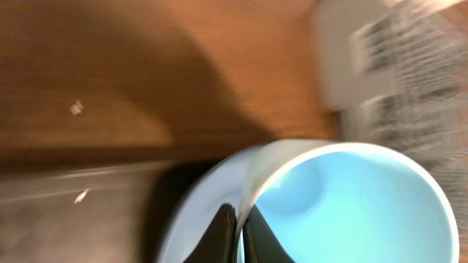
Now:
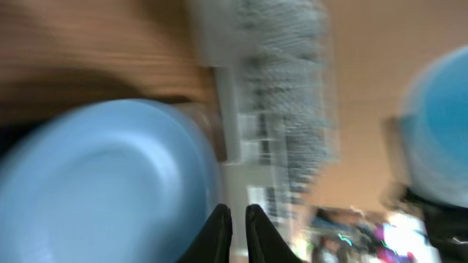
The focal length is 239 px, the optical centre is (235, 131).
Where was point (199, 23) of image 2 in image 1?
[325, 68]
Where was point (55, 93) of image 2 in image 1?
[215, 137]
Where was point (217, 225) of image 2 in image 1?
on the gripper
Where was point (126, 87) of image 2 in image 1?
[263, 131]
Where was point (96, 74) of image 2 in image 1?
[243, 120]
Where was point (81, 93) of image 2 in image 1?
[231, 137]
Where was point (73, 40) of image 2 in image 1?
[229, 94]
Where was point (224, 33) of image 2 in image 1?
[353, 76]
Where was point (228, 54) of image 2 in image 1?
[357, 97]
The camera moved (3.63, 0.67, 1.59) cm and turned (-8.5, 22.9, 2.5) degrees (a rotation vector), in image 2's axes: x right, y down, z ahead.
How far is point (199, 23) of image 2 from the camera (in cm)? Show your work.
Same point in image 1: (325, 68)
Lens distortion: small
Without the rotation = (325, 68) rotated by (8.5, -22.9, -2.5) degrees = (224, 31)
Parallax in x = 224 - 199 = 25 px
Pixels from centre = 224 - 235 = -11 px
Depth = (focal length * move right - pixels from centre * move ahead) / parallax = (239 * 3.63 - (-11) * 1.59) / 25 = (867.57 - (-17.49)) / 25 = 885.06 / 25 = 35.4 cm
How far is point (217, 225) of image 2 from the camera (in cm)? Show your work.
Same point in image 1: it moves with the camera, so can't triangulate
Depth ≈ 7.2 cm
